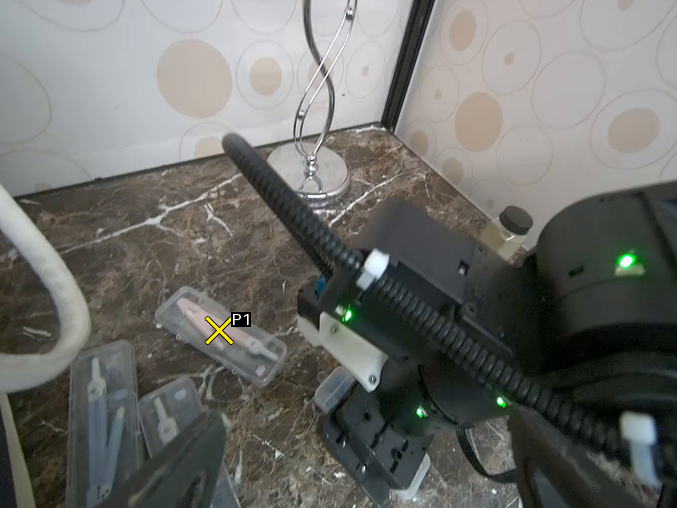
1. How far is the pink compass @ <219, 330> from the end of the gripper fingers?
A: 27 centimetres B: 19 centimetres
A: 27 centimetres
